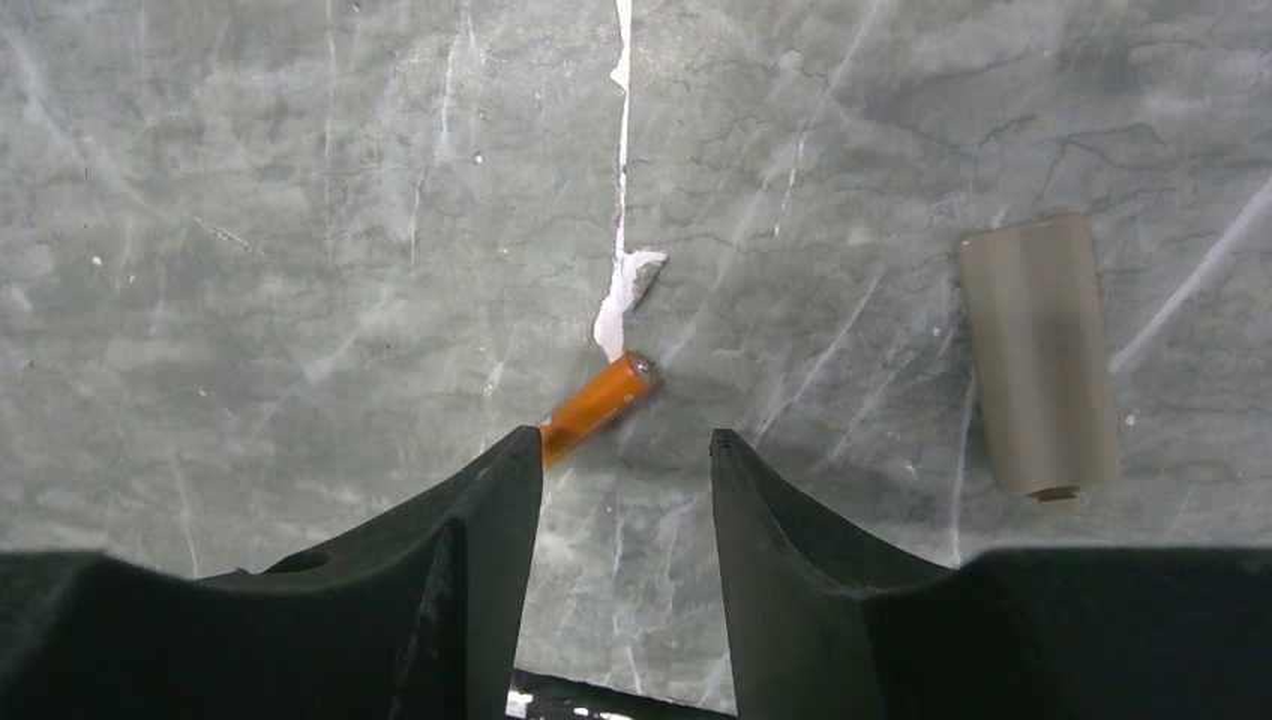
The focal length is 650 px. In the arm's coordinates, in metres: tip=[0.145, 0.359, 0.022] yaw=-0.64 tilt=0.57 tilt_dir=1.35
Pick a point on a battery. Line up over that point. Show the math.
Battery: pixel (624, 381)
Going straight down, the gripper lands at: (637, 415)
Offset right in the picture ≈ -0.001 m
Offset up in the picture ≈ 0.012 m
Picture right, in the arm's axes = (cos(yaw), sin(yaw)) = (cos(-0.64), sin(-0.64)) = (0.802, -0.597)
Picture up, in the arm's axes = (-sin(yaw), cos(yaw)) = (0.597, 0.802)
Move = offset right · picture right + offset up · picture up = -0.001 · (0.802, -0.597) + 0.012 · (0.597, 0.802) = (0.006, 0.010) m
New position = tip + move = (0.145, 0.359) + (0.006, 0.010) = (0.151, 0.369) m
Length of the move = √(0.006² + 0.010²) = 0.012 m
Already lined up (within 0.02 m)? 0.012 < 0.02, so yes
